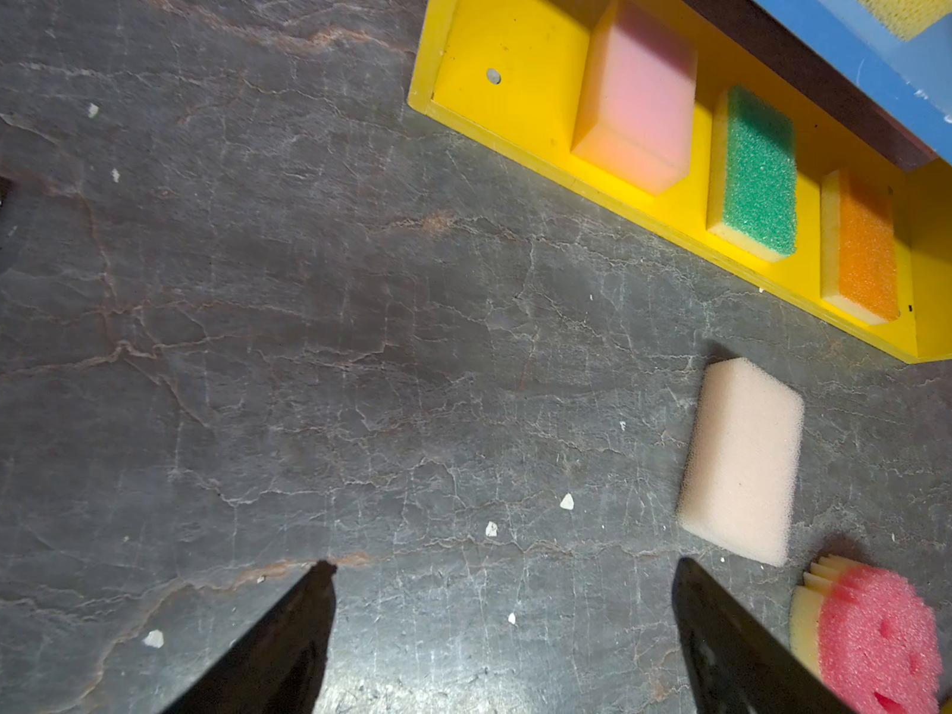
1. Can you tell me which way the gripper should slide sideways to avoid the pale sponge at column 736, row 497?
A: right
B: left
B
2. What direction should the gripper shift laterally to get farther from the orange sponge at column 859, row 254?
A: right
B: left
B
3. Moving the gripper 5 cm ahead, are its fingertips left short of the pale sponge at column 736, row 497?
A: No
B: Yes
B
